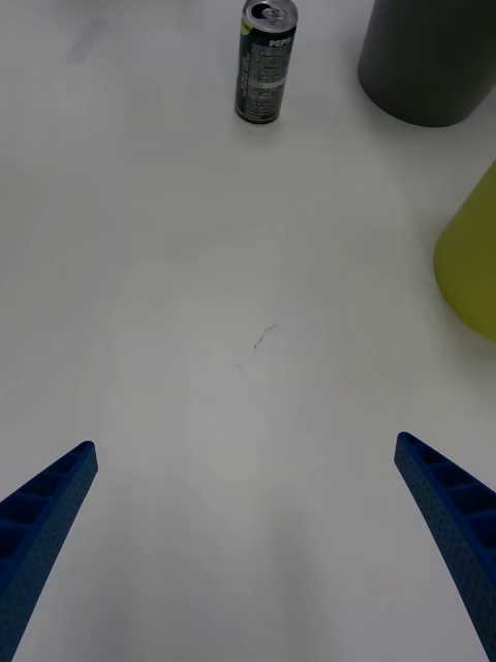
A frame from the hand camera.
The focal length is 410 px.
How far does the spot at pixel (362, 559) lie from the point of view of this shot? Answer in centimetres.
Approximately 29.0 centimetres.

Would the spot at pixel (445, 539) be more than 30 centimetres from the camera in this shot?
No

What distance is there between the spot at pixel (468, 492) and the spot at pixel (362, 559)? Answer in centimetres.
Approximately 19.3 centimetres.

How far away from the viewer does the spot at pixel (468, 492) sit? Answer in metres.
About 0.131 metres.

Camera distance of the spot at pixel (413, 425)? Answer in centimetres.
33.6 centimetres from the camera.

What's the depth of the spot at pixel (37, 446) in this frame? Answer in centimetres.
Looks like 28.9 centimetres.

